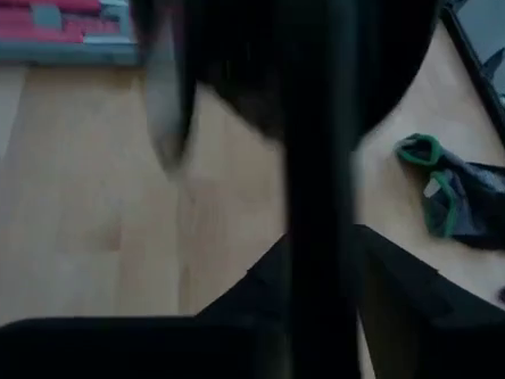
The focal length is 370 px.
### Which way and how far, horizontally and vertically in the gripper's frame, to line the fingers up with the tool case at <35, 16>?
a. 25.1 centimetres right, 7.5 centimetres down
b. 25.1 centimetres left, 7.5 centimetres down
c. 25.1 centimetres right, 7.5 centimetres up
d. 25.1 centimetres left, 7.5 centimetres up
d

